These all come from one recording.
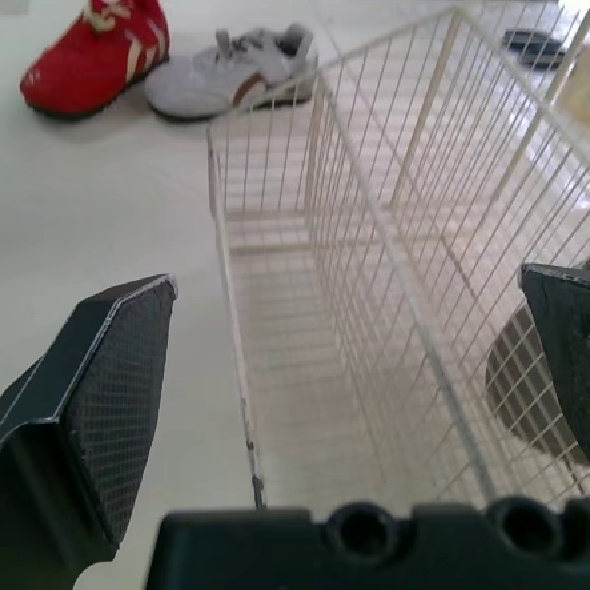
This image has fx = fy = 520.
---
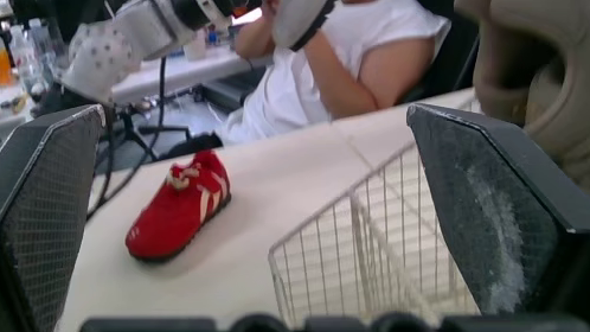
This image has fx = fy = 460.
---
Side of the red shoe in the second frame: left.
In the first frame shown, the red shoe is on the left.
